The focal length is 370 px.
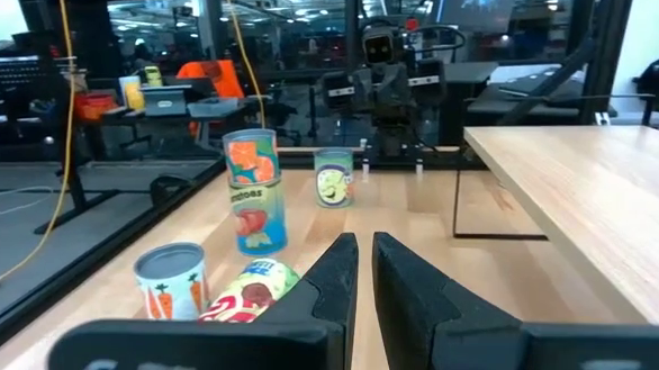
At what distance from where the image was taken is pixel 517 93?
1060 millimetres

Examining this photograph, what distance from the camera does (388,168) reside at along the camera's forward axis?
76.0 cm

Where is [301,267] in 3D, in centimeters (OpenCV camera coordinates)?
(-3.4, 10.0, 44.4)

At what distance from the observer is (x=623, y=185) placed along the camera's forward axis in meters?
0.264

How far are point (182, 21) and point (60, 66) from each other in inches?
63.89

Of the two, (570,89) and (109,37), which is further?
(109,37)

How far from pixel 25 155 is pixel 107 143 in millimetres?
935

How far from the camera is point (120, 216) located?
8.740 ft

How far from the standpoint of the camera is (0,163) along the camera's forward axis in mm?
3867

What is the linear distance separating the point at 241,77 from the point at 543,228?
347.6cm

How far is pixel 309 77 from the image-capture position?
3.538m

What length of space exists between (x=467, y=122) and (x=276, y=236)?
79.6cm

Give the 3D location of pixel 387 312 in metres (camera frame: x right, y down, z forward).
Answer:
(0.014, 0.030, 0.086)

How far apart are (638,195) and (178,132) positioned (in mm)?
4019

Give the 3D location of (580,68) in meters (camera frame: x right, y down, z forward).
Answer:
(0.450, -0.210, 0.646)

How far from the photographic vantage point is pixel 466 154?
0.741m

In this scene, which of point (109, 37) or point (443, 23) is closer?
point (443, 23)

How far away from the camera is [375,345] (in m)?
0.324

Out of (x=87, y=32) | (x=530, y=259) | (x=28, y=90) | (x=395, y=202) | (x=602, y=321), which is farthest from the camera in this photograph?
(x=87, y=32)

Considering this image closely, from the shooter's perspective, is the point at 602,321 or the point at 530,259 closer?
the point at 602,321

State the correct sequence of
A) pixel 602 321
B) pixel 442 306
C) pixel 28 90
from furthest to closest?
pixel 28 90 > pixel 602 321 > pixel 442 306

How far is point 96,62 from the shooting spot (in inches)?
123.16

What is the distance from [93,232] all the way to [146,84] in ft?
3.527
